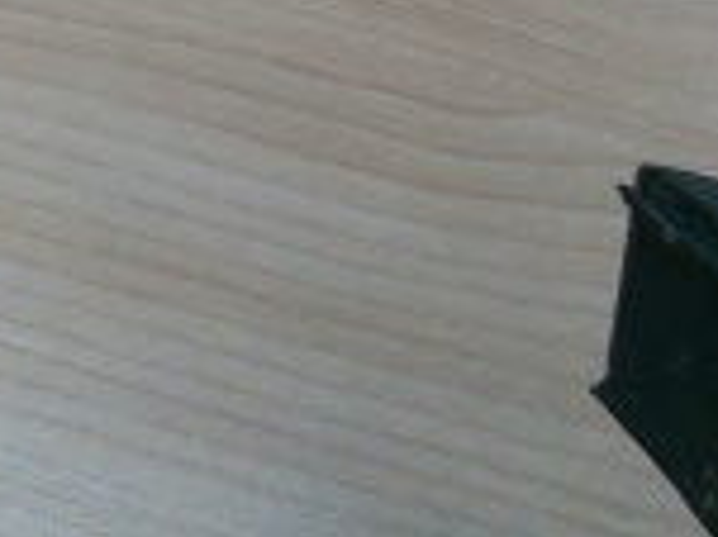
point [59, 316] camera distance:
6 inches.
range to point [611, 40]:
8 inches.
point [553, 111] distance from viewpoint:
7 inches.
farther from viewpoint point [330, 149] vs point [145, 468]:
Point [330, 149].
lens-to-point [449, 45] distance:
8 inches.
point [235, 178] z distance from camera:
7 inches.
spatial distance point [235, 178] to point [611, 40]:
3 inches.
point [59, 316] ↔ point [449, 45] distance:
4 inches.
